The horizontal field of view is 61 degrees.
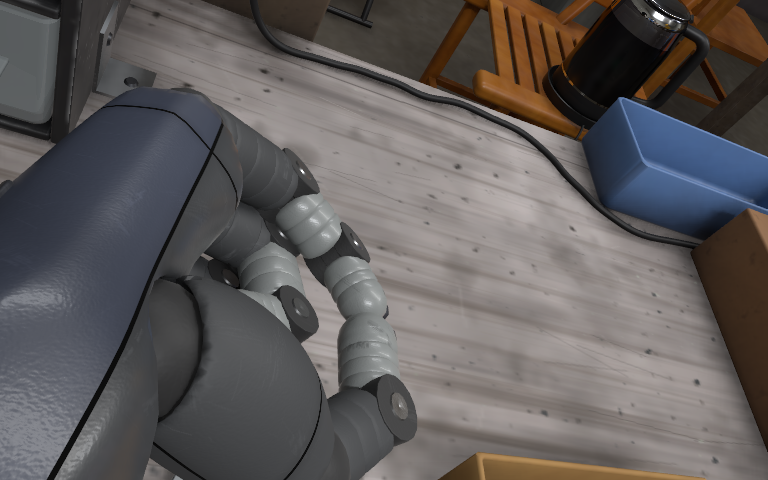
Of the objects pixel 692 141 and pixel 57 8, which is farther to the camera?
pixel 692 141

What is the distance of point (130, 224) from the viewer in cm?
9.7

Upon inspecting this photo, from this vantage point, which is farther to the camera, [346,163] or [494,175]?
[494,175]

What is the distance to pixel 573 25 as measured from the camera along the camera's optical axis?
154.3cm

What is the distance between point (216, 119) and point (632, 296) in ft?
1.26

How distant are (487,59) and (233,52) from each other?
6.065 feet

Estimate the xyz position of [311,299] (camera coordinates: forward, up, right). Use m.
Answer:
(0.333, -0.030, -0.037)

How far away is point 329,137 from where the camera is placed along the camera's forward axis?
1.359 feet

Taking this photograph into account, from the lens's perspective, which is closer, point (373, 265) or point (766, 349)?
point (373, 265)

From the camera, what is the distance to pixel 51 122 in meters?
0.32

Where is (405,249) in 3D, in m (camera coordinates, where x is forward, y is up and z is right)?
(0.383, -0.006, 0.013)

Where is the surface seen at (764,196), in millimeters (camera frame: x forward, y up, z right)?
(598, 40, 349)

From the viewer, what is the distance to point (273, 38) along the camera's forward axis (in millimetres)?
435

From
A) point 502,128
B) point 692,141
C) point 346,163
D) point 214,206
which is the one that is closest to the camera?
point 214,206

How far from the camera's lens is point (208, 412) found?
97mm

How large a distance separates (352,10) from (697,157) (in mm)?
1590

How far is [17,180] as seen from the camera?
105 mm

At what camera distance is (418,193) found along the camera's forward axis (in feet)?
1.37

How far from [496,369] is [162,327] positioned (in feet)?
0.94

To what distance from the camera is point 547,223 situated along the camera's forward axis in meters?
0.46

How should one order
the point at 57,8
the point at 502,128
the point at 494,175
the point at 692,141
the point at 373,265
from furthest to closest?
the point at 692,141, the point at 502,128, the point at 494,175, the point at 373,265, the point at 57,8

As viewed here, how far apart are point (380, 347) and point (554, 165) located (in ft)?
1.22

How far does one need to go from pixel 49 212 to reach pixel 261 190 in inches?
2.88
